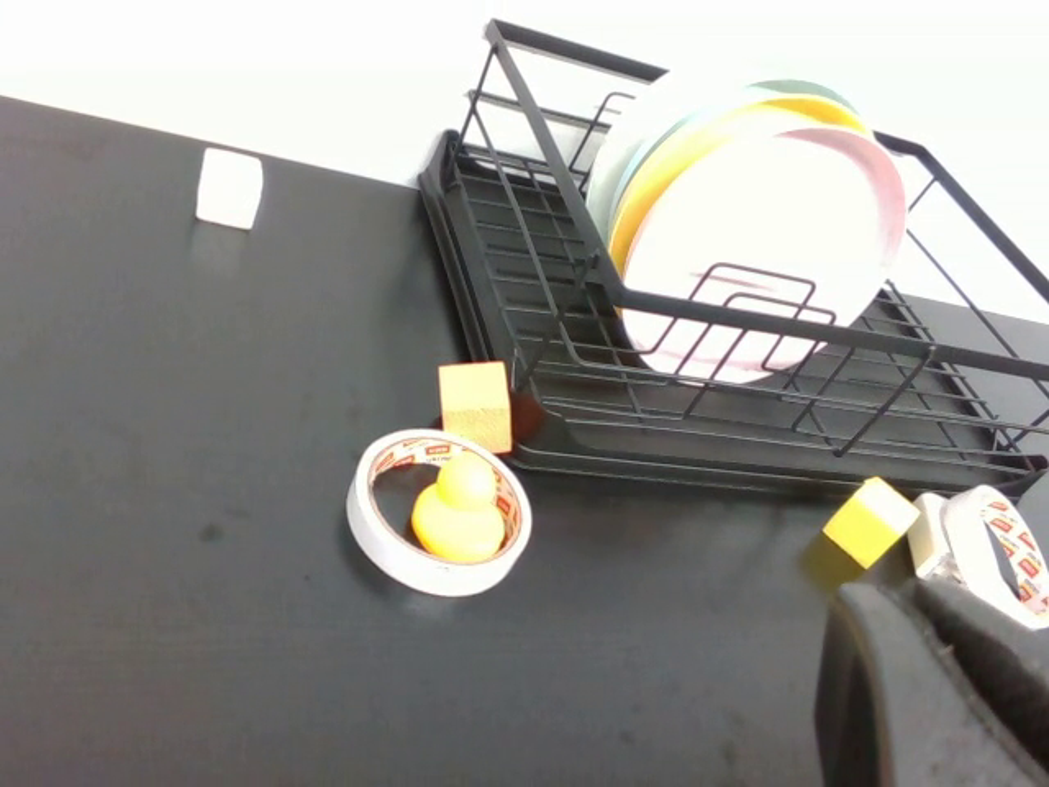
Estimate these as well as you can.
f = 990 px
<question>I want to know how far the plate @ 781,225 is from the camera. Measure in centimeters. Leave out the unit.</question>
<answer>67.0</answer>
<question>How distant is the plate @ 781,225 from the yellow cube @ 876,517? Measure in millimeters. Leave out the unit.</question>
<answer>203</answer>
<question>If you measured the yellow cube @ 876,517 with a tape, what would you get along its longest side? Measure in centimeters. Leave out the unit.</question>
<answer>5.0</answer>
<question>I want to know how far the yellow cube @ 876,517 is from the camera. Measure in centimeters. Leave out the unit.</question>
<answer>61.7</answer>
